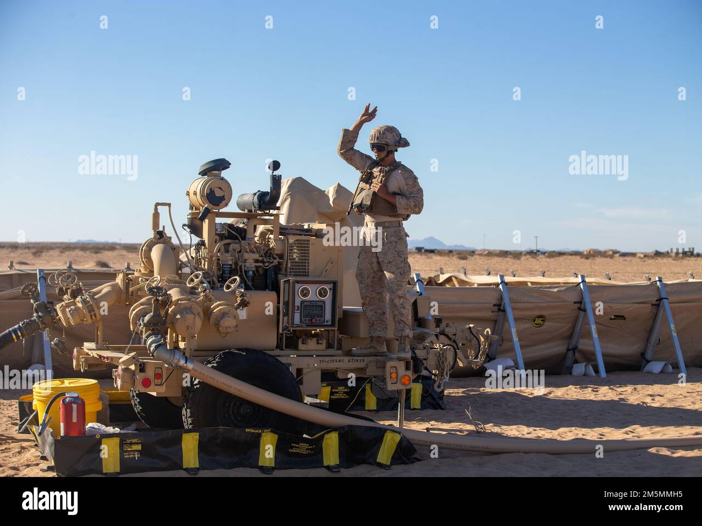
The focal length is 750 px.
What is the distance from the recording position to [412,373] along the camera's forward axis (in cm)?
794

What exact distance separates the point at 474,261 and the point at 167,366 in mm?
54657

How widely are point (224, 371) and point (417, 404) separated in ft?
12.0

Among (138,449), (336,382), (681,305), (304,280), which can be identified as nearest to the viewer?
(138,449)

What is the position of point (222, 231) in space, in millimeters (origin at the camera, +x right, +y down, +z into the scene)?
(-1335, -329, 7838)

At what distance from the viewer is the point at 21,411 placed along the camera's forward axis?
757 cm

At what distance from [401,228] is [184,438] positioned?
10.3 feet

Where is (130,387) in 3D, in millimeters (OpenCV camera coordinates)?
(-1933, 1092, 6597)

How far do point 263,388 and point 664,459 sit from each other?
12.4ft

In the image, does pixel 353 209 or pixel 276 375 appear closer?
pixel 276 375

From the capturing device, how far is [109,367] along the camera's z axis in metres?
10.2

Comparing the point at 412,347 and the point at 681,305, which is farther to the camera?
the point at 681,305

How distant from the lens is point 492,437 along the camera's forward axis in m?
7.81

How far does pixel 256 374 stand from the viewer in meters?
6.88

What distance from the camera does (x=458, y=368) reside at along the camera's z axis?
38.7 feet

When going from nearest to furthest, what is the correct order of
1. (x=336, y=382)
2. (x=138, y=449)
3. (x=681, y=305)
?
(x=138, y=449), (x=336, y=382), (x=681, y=305)

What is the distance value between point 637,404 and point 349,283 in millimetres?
5353

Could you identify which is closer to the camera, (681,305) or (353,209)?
(353,209)

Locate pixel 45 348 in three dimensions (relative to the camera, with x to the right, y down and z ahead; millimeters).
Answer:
(-4085, 1139, 10093)

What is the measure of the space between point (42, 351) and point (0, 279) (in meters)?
1.55

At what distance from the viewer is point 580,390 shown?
11.0m

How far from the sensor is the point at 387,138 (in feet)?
26.0

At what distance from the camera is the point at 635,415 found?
9.38 meters
